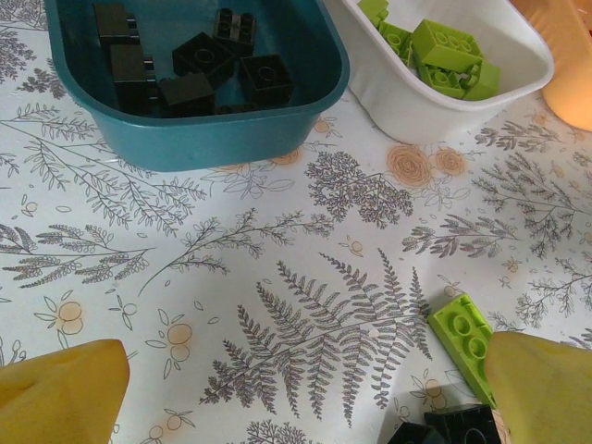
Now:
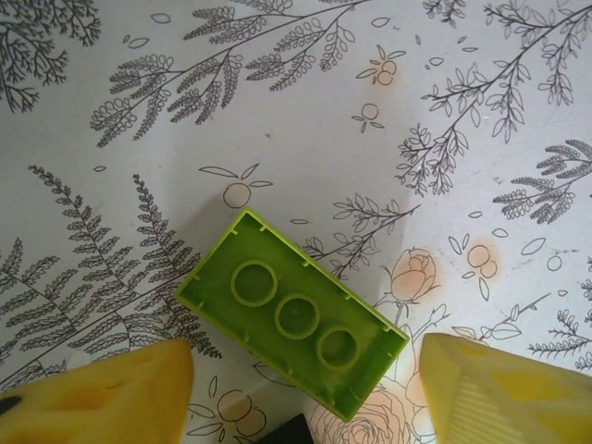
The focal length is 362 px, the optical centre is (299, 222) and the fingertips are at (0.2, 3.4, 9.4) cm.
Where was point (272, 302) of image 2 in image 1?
[469, 336]
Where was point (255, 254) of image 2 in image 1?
[463, 313]
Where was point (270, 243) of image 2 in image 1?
[467, 314]
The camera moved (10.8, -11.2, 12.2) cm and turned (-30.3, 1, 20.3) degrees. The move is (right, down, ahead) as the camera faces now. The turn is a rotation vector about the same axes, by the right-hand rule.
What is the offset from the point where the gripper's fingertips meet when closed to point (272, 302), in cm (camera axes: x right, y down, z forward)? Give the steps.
In image 1: (469, 336)
Lens distortion: small
Corrected for the turn = (469, 336) rotated by (30.3, -1, -20.3) degrees = (459, 77)
Disparity in y = 77 - 302 = -225 px
Pixels from centre = 77 - 222 = -145 px
Depth = (focal length * move down - pixels from centre * move ahead) / disparity = (362 * (-11.2) - (-145) * 12.2) / (-225) = (-4054.4 - (-1769)) / (-225) = -2285.4 / (-225) = 10.2 cm
Right of the camera = (x - centre x) * depth / focal length = (272 - 299) * 10.2 / 362 = -0.8 cm
Down from the camera = (y - centre y) * depth / focal length = (302 - 222) * 10.2 / 362 = 2.3 cm
Offset = (right, down, depth) - fingertips = (-0.8, 2.3, 10.2) - (0.2, 3.4, 9.4) = (-1.0, -1.1, 0.8) cm
Between the fingers? maybe
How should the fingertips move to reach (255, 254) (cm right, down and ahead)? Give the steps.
In image 1: (463, 313)
Lens distortion: small
Corrected for the turn = (463, 313) rotated by (30.3, -1, -20.3) degrees = (451, 55)
Disparity in y = 55 - 254 = -199 px
Pixels from centre = 55 - 222 = -167 px
Depth = (focal length * move down - pixels from centre * move ahead) / disparity = (362 * (-11.2) - (-167) * 12.2) / (-199) = (-4054.4 - (-2037.4)) / (-199) = -2017 / (-199) = 10.1 cm
Right of the camera = (x - centre x) * depth / focal length = (255 - 299) * 10.1 / 362 = -1.2 cm
Down from the camera = (y - centre y) * depth / focal length = (254 - 222) * 10.1 / 362 = 0.9 cm
Offset = (right, down, depth) - fingertips = (-1.2, 0.9, 10.1) - (0.2, 3.4, 9.4) = (-1.4, -2.5, 0.7) cm
Between the fingers? no
